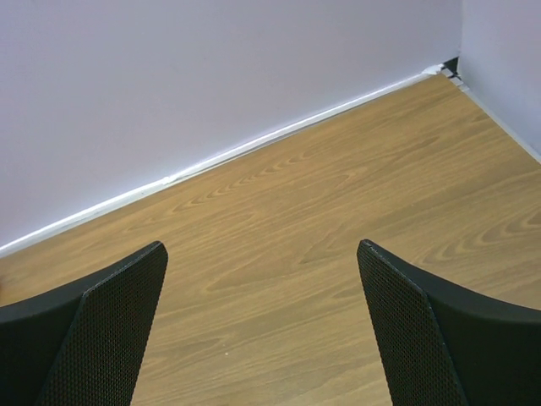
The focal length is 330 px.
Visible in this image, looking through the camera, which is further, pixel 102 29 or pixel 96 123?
pixel 96 123

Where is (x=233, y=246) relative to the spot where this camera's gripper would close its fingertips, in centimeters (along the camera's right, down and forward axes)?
(-5.0, 4.0, 32.7)

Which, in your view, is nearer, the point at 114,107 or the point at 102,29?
the point at 102,29

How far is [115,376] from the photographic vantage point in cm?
10.2

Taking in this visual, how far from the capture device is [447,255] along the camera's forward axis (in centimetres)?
36.4

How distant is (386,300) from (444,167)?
1.243ft

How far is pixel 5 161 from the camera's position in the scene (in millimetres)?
557

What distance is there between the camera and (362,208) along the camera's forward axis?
1.441 ft

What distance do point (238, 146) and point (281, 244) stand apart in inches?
9.29

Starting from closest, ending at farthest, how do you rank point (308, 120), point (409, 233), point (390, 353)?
point (390, 353)
point (409, 233)
point (308, 120)

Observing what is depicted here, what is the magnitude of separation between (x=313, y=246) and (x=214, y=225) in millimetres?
167

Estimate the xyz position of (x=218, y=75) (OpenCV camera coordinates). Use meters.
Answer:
(-0.084, -0.199, 0.512)

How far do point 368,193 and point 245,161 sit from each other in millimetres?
226

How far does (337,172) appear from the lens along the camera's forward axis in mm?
490

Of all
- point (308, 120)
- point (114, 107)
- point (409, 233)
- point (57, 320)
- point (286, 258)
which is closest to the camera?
point (57, 320)

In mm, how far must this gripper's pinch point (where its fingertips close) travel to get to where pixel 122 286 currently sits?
60

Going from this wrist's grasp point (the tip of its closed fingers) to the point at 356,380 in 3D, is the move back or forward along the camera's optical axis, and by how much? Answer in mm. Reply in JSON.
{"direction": "forward", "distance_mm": 175}

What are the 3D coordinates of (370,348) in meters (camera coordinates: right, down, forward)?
(0.100, 0.146, 0.337)

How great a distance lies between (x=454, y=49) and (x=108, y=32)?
0.535m

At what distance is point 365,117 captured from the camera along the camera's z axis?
1.762ft

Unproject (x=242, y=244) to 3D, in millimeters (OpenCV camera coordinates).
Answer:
(-44, 57, 474)

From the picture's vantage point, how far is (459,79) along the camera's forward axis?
56.1 cm

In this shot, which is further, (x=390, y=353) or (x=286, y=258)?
(x=286, y=258)

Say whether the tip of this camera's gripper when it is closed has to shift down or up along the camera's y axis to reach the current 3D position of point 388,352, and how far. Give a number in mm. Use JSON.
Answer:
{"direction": "down", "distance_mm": 30}

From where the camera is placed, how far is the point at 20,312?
0.075 meters

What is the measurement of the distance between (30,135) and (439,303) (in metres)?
0.640

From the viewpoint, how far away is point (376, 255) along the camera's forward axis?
0.125m
